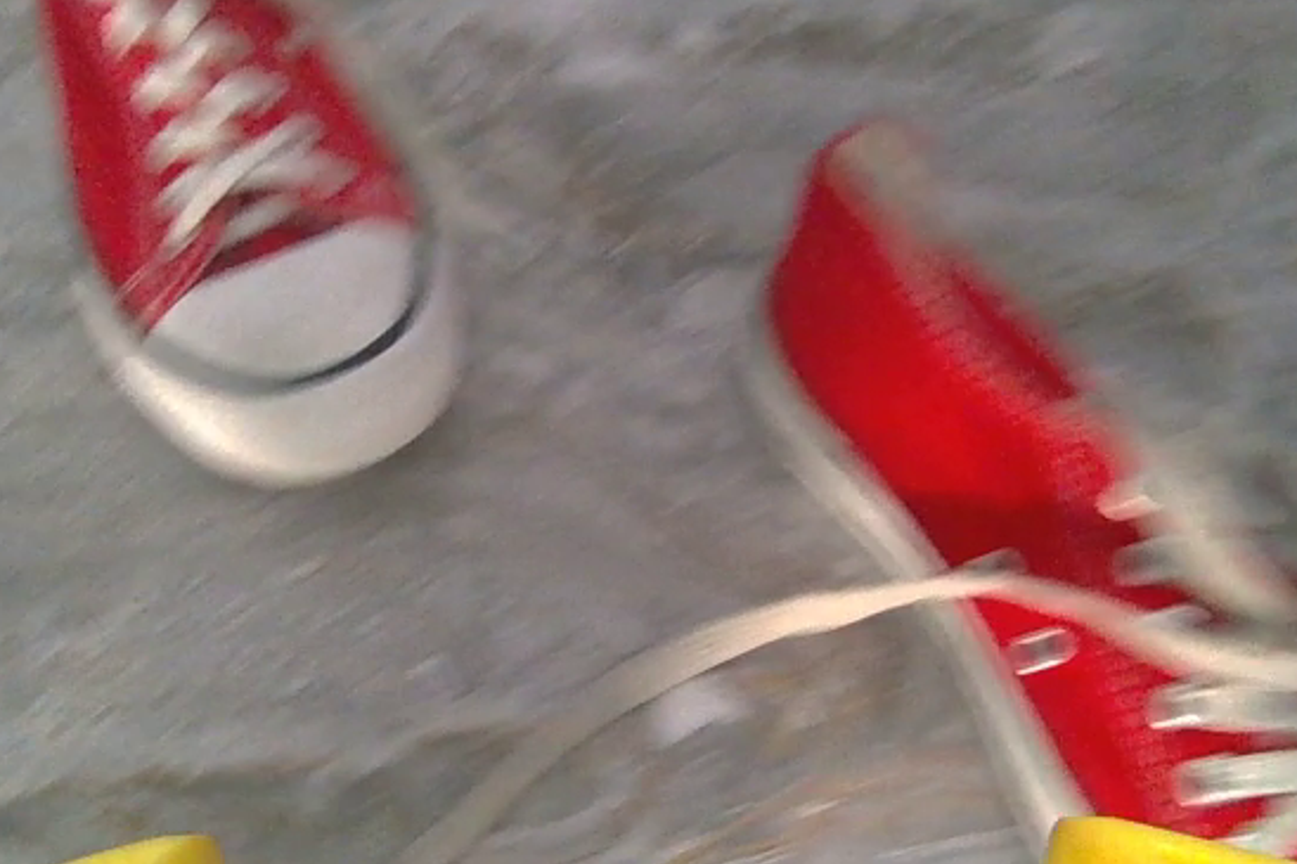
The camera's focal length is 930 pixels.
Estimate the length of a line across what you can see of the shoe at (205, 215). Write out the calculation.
Actual size ≈ 8.9 cm
Edge pixels: (81, 235), (418, 183)
Size in the image = sqrt((418 - 81)^2 + (235 - 183)^2) = 341 px
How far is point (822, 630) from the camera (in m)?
0.24
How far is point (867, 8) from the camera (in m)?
0.34
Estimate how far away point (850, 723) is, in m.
0.23
